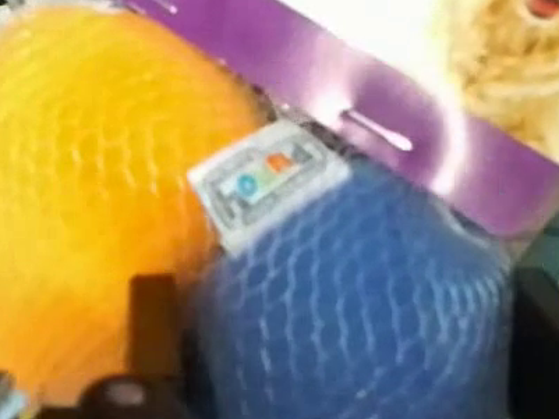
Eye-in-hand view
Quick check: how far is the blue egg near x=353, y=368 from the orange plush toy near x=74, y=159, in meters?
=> Around 0.054 metres, point to point.
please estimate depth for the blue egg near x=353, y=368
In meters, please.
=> Maybe 0.146 metres.
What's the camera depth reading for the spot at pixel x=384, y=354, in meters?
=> It's roughly 0.147 metres from the lens.
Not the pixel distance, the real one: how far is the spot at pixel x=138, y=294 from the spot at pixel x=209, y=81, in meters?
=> Around 0.038 metres.
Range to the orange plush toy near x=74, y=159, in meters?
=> About 0.159 metres from the camera.
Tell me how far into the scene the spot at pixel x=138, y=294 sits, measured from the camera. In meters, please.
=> The spot at pixel x=138, y=294 sits about 0.153 metres away.
